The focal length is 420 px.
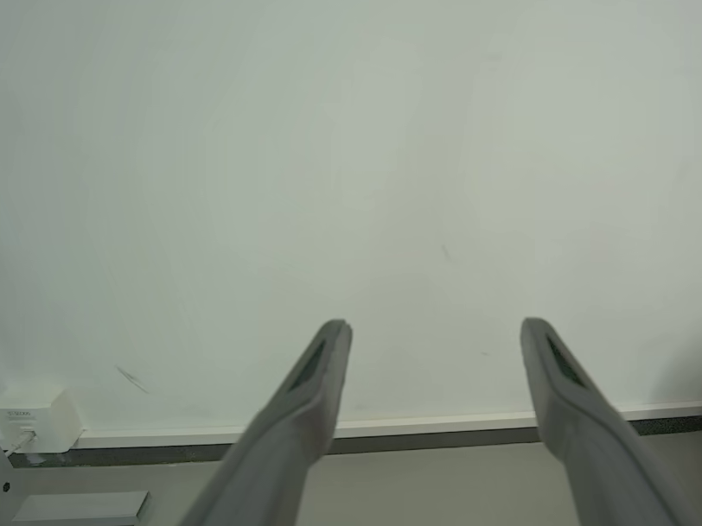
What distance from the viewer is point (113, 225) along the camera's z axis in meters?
0.595

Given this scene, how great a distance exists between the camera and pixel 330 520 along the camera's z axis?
0.618m

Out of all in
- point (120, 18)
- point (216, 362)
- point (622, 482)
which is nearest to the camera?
point (622, 482)

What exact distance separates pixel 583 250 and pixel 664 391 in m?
0.355

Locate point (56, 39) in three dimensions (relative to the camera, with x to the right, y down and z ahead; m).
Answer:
(-0.317, -0.243, 0.519)

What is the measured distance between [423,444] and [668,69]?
67.6 cm

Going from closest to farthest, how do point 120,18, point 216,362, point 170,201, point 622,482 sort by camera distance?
point 622,482 → point 120,18 → point 170,201 → point 216,362

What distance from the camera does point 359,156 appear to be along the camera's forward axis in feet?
1.775

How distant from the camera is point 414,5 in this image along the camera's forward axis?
1.565 ft

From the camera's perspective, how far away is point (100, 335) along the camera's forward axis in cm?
66.0

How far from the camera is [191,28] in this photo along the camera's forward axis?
505 millimetres

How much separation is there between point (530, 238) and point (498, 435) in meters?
0.376

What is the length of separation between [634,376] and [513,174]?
43.8cm

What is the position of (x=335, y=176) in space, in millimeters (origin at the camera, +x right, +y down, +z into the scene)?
(-18, -109, 553)

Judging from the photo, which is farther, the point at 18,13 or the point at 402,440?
the point at 402,440

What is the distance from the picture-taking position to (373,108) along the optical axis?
519mm

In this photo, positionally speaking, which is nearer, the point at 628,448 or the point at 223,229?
the point at 628,448

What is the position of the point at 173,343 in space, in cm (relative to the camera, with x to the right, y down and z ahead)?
(-25.9, 12.0, 66.0)

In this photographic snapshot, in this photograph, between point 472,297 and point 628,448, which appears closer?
point 628,448

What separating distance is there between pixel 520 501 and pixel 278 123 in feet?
2.140

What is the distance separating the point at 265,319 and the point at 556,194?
0.447m

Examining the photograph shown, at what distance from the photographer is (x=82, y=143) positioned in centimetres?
55.9

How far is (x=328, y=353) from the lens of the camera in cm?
9.2
